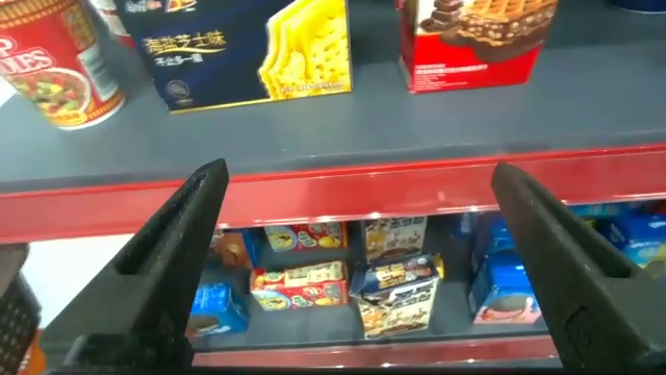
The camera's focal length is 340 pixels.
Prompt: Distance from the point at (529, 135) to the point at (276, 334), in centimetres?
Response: ~48.6 cm

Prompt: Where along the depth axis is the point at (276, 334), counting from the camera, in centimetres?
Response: ~56.8 cm

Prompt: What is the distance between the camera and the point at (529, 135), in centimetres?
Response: ~24.5 cm

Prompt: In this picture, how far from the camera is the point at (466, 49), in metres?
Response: ~0.258 m

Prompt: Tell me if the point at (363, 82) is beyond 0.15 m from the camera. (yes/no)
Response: yes

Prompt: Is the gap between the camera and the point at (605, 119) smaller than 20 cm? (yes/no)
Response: no

